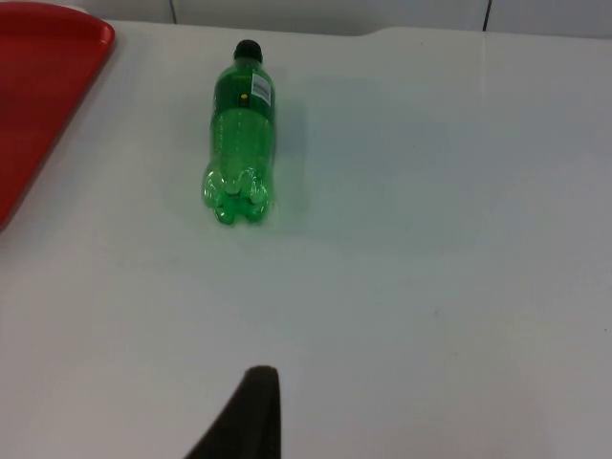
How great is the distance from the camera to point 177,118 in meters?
0.623

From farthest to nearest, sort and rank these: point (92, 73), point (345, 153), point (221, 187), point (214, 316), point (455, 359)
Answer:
1. point (92, 73)
2. point (345, 153)
3. point (221, 187)
4. point (214, 316)
5. point (455, 359)

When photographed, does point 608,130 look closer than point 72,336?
No

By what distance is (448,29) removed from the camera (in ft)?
2.375

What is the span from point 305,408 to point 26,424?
193 millimetres

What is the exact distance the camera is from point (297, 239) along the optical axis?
0.508 metres

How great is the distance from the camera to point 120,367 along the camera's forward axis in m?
0.432

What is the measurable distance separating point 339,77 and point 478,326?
0.347 meters

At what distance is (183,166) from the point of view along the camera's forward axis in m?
0.574

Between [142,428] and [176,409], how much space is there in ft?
0.081

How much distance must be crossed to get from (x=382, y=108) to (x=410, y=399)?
33.3 centimetres

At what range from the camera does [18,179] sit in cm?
56.4

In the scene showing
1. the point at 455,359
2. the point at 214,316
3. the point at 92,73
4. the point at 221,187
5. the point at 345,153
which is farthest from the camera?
the point at 92,73

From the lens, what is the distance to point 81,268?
495 mm

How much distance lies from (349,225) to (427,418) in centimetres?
18.5

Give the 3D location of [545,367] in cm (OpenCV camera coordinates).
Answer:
(17.2, 8.7, 42.2)

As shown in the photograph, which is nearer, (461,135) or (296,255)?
(296,255)

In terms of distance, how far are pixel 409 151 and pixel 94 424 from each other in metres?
0.373

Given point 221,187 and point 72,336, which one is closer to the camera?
point 72,336

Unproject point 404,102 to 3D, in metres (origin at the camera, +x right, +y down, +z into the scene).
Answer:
(0.108, -0.155, 0.630)

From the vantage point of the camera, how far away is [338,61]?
0.685m

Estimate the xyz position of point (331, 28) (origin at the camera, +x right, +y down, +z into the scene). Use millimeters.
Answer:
(34, -279, 750)

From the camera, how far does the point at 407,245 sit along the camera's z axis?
50.0 centimetres
